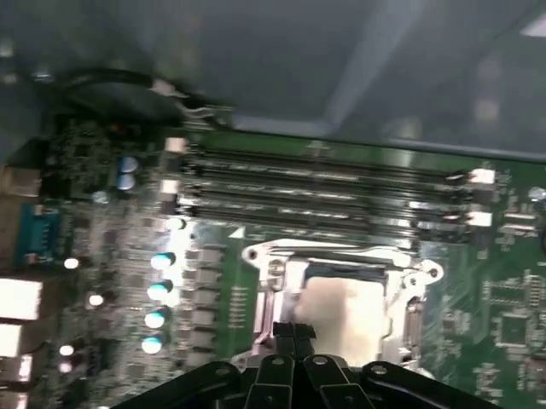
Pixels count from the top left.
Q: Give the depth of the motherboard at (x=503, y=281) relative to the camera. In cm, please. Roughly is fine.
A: 18 centimetres
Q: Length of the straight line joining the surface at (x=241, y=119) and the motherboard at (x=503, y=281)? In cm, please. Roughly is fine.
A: 16 centimetres
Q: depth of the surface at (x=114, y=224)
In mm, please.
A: 179 millimetres
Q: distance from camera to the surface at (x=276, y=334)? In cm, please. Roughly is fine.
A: 16 centimetres
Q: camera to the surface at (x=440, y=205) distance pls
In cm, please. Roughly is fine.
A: 18 centimetres
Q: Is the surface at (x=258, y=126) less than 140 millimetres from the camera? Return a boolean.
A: False
